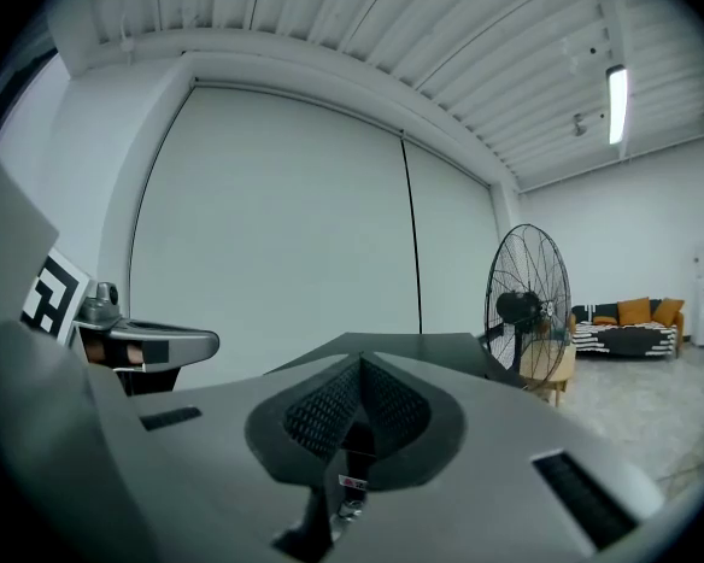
In this image, the depth of point 310,177 is roughly 992 mm.
The z-distance from the camera to point 314,193 is 1000 mm.
The camera sees point 373,338 at a depth of 508 mm.
Point 521,177 appears at a camera distance of 2083 mm.
The distance from the camera to point 312,176 is 998 mm.
Comparing point 287,115 and point 441,148, the smaller distance from the camera belongs to point 287,115.
